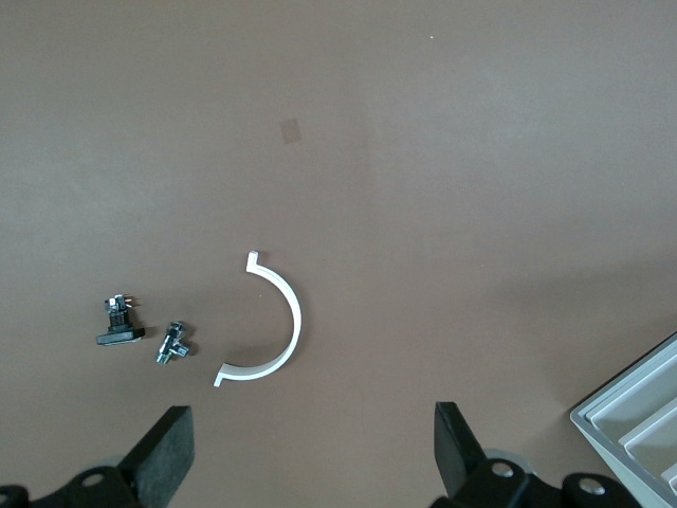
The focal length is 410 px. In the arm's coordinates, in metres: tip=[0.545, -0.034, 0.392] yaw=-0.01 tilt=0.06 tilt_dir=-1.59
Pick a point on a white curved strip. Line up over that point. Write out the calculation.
White curved strip: at (234, 373)
Spot straight below the gripper: (334, 260)
Offset right in the image ≈ -0.141 m
Offset up in the image ≈ -0.151 m
Image right, in the arm's axes = (cos(yaw), sin(yaw)) = (cos(-0.01), sin(-0.01)) = (1.000, -0.010)
Image up, in the arm's axes = (-sin(yaw), cos(yaw)) = (0.010, 1.000)
Move = offset right × image right + offset up × image up = -0.141 × (1.000, -0.010) + (-0.151) × (0.010, 1.000) = (-0.143, -0.150) m
Target = tip + move = (0.545, -0.034) + (-0.143, -0.150) = (0.402, -0.184) m
Length of the move = √((-0.143)² + (-0.150)²) = 0.207 m
Lined up already (within 0.02 m)? 0.207 ≥ 0.02, so no
